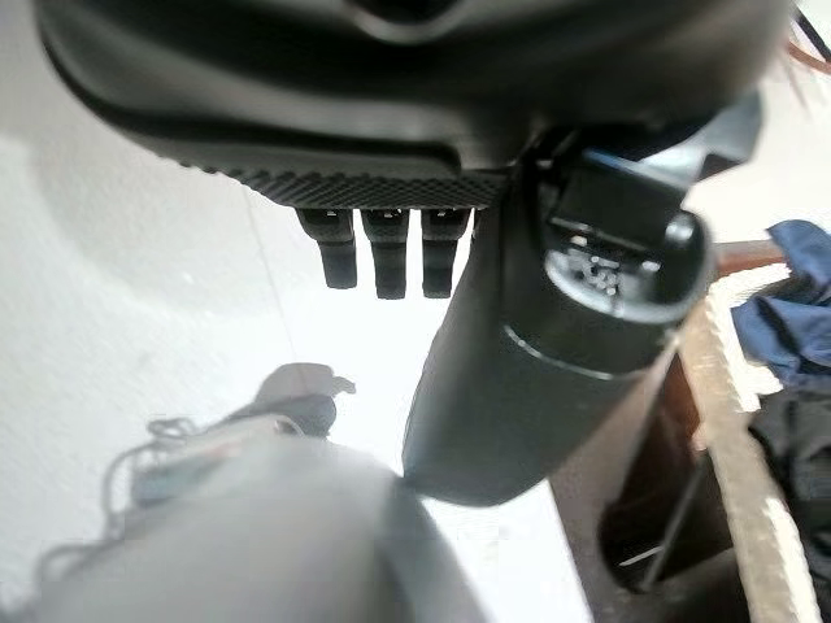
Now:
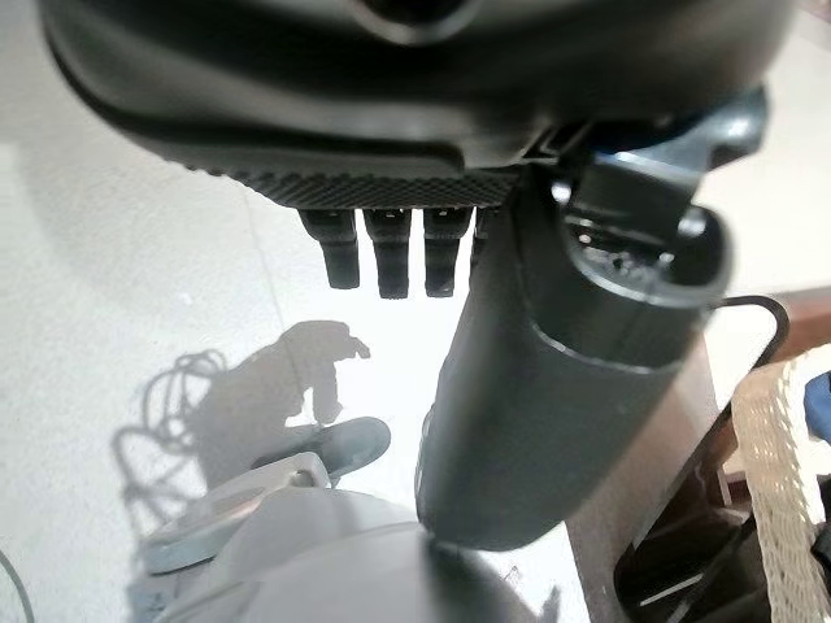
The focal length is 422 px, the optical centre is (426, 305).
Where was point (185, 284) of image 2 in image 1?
[187, 265]
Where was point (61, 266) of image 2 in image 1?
[71, 247]
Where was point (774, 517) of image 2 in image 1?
[720, 424]
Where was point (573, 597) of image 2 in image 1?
[559, 557]
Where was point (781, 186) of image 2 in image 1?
[727, 185]
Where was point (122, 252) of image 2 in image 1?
[128, 235]
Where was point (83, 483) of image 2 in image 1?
[87, 447]
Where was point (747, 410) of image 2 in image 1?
[690, 331]
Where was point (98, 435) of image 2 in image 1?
[102, 402]
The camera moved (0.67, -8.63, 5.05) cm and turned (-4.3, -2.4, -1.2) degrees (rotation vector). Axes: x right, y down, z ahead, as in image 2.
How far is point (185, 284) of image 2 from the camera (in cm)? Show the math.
Same point in image 1: (187, 265)
Lens distortion: small
Corrected for the turn = (187, 265) rotated by (4.3, 2.4, 1.2) degrees = (209, 229)
Parallax in y = 229 − 284 = -55 px
Pixels from centre = 229 − 305 = -76 px
Depth = (focal length × move down − pixels from centre × move ahead) / parallax = (422 × (-8.63) − (-76) × 5.05) / (-55) = (-3641.86 − (-383.8)) / (-55) = -3258.06 / (-55) = 59.2 cm
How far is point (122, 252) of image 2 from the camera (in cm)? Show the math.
Same point in image 1: (128, 235)
Lens distortion: small
Corrected for the turn = (128, 235) rotated by (4.3, 2.4, 1.2) degrees = (151, 198)
Parallax in y = 198 − 252 = -54 px
Pixels from centre = 198 − 305 = -107 px
Depth = (focal length × move down − pixels from centre × move ahead) / parallax = (422 × (-8.63) − (-107) × 5.05) / (-54) = (-3641.86 − (-540.35)) / (-54) = -3101.51 / (-54) = 57.4 cm
